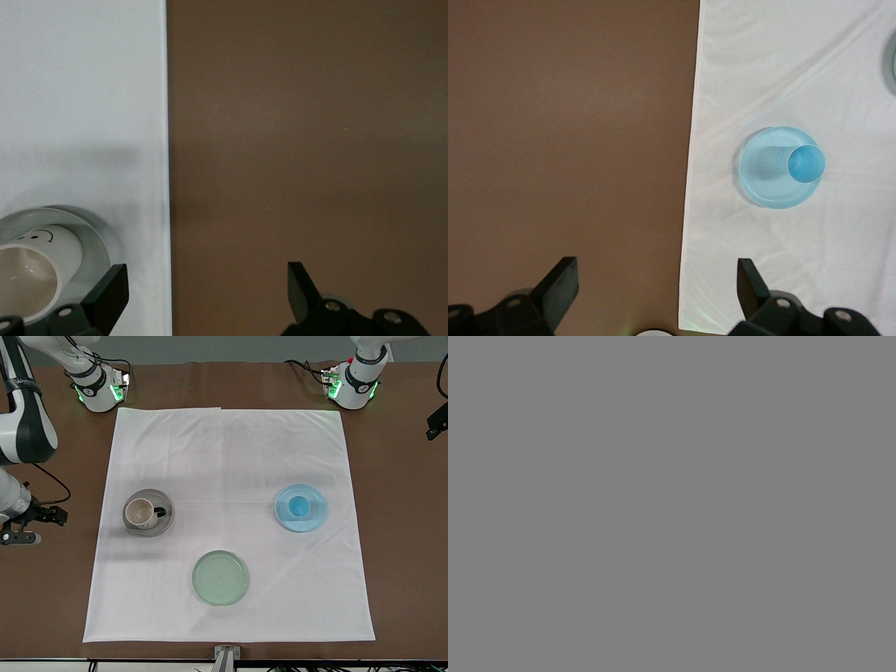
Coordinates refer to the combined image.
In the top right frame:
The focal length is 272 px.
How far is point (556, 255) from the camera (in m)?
0.658
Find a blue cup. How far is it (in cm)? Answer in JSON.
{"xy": [807, 162], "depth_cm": 55.4}
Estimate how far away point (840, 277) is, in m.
0.646
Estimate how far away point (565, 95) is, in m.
0.597
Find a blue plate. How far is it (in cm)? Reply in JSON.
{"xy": [763, 184], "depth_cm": 61.2}
